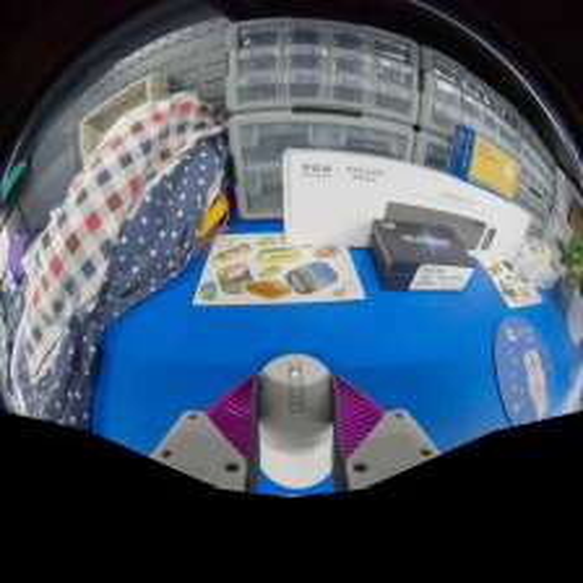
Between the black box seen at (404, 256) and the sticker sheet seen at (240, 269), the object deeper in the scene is the sticker sheet.
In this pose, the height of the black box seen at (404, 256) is 5.5 cm.
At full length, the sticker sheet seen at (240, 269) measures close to 20.5 cm.
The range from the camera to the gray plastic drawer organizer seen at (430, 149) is 25.7 cm.
